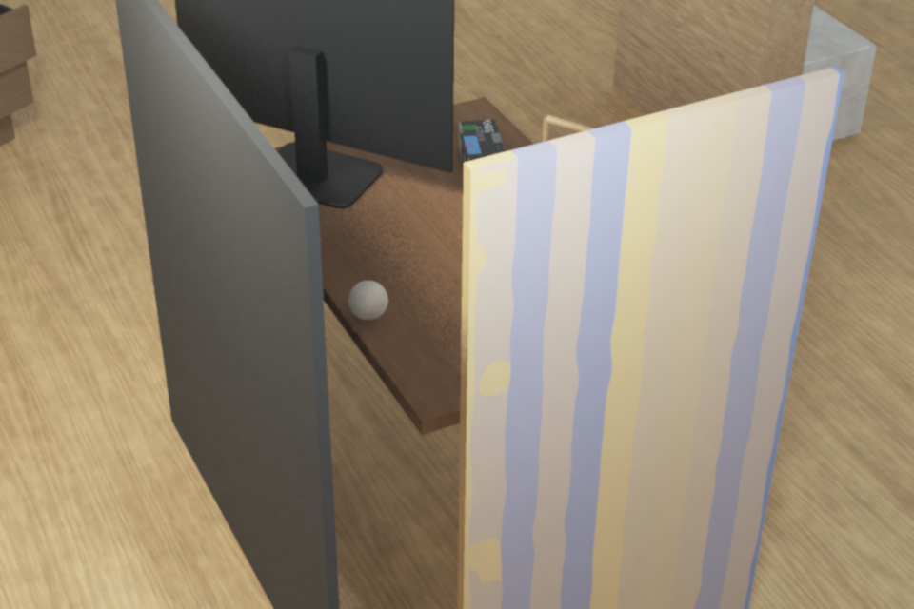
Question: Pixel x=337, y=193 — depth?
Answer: about 2.94 meters

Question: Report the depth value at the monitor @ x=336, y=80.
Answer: about 2.86 meters

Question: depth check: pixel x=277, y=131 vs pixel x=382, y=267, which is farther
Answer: pixel x=277, y=131

